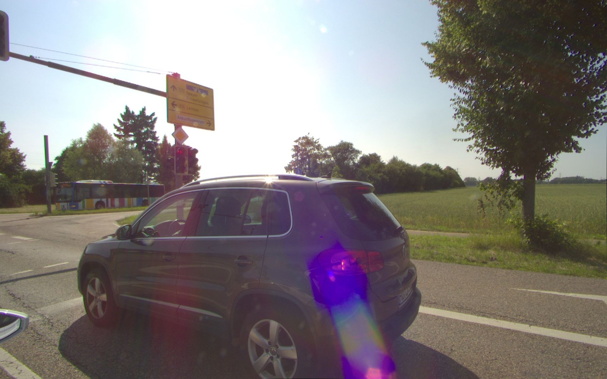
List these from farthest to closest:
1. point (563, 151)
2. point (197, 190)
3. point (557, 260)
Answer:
1. point (563, 151)
2. point (557, 260)
3. point (197, 190)

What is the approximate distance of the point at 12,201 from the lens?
160 feet

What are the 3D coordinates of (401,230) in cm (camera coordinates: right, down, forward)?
(89, 31, 283)

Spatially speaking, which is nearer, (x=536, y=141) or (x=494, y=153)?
(x=536, y=141)

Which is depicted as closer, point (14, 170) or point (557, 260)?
point (557, 260)

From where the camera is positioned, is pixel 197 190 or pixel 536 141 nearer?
pixel 197 190

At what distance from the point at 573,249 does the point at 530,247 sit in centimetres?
86

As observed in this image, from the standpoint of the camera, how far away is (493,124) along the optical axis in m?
7.92

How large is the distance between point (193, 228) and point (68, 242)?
999cm

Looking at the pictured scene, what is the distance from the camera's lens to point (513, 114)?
8.28 metres

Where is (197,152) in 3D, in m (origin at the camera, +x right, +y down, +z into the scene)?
(-4.86, -1.86, 14.10)

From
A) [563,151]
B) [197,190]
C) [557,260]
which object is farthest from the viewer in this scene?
[563,151]

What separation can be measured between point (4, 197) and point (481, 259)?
212 ft

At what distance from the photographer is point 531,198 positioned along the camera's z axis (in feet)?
26.5

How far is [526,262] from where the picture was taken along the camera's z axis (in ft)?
23.4

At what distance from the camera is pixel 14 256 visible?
7.91 metres

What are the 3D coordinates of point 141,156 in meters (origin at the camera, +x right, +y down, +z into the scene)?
(-25.37, -5.92, 48.61)

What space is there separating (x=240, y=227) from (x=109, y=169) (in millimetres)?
52695

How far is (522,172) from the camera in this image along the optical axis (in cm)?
820

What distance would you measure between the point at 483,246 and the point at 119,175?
5129 cm

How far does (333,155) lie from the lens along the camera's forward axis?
47.5 meters

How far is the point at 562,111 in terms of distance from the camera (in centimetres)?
775

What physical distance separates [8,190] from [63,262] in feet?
188
